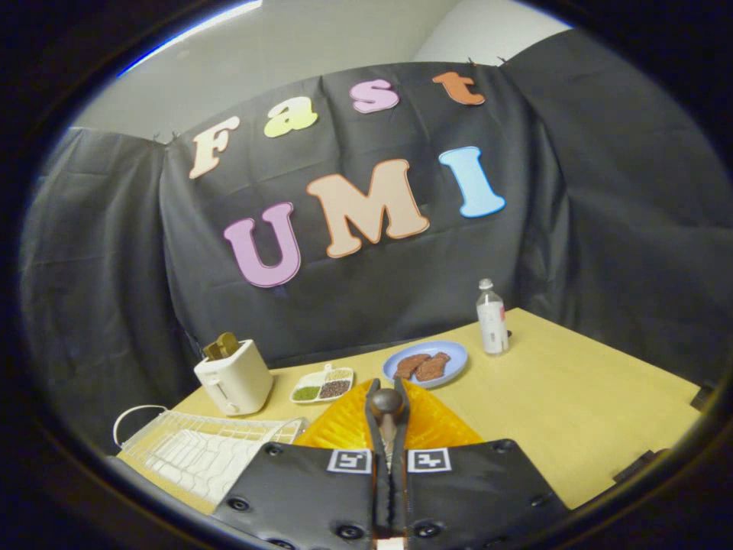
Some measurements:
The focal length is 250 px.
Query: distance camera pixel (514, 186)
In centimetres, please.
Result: Its depth is about 70.0 centimetres.
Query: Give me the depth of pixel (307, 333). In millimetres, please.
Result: Pixel (307, 333) sits about 859 millimetres away.
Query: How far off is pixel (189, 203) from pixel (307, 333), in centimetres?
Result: Approximately 81.7 centimetres.
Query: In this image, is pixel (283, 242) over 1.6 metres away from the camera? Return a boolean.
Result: false
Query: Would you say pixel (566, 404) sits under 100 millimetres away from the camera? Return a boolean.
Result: false
